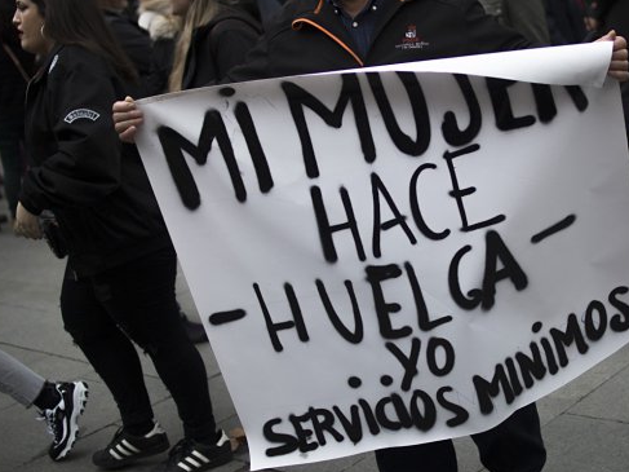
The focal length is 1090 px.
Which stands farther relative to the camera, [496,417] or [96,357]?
[96,357]

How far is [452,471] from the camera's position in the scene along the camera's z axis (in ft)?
10.8

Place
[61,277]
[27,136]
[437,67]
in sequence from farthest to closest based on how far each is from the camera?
[61,277] → [27,136] → [437,67]

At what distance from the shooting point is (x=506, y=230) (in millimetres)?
2999

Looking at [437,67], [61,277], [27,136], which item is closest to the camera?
[437,67]

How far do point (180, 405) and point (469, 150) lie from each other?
1.78 metres

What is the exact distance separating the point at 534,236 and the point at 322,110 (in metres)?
0.69

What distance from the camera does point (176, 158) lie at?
125 inches

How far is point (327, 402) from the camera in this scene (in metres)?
3.14

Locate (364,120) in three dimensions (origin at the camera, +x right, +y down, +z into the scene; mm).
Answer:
(139, -318, 3005)

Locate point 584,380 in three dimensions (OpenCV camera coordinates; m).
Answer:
(1.09, 0.58, 4.37)

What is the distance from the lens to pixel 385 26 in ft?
10.1

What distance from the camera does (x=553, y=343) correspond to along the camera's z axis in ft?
10.1

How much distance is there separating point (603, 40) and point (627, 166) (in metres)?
0.37

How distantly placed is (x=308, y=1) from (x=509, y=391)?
49.8 inches

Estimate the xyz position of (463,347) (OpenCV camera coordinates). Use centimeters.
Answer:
(41, 31, 303)

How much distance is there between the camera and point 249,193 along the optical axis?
10.2ft

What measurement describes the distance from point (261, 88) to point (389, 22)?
41cm

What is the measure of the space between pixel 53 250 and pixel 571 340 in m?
1.97

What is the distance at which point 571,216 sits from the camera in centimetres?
304

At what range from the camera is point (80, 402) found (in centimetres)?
465

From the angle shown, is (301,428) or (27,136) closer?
(301,428)

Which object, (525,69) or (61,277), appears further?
(61,277)
